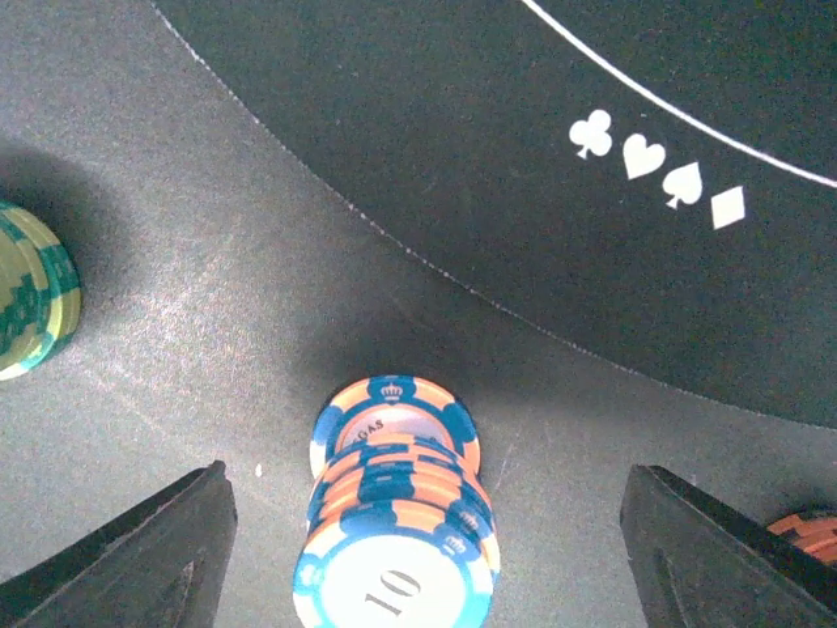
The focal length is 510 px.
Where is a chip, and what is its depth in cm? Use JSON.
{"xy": [385, 404], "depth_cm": 11.6}
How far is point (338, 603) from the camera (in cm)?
9.7
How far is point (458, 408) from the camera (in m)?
0.117
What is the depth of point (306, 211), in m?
0.108
